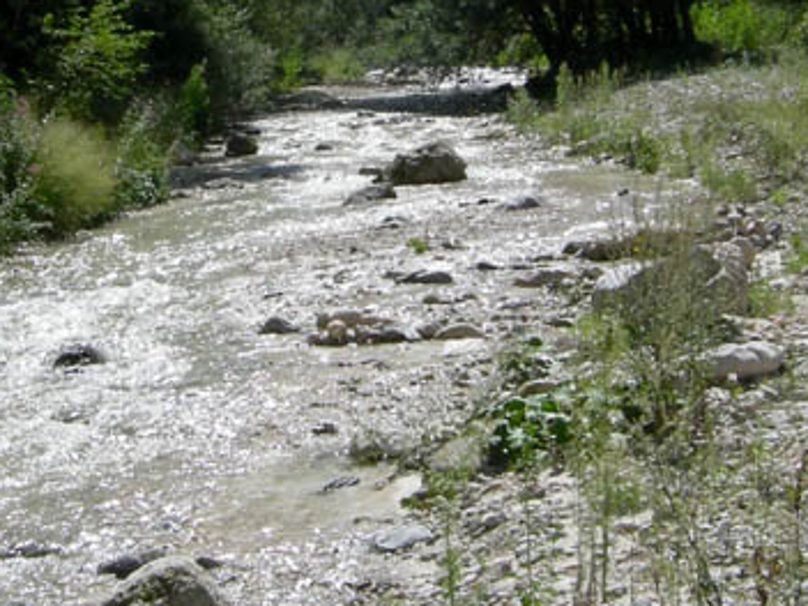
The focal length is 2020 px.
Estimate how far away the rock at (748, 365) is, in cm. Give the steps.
Edge pixels: (700, 369), (786, 358)
True size ≈ 34.4 cm
Size in the image = sqrt((786 - 700)^2 + (369 - 358)^2) = 87 px
Depth = focal length * true size / size in the image = 2020 * 34.4 / 87 = 798.7 cm
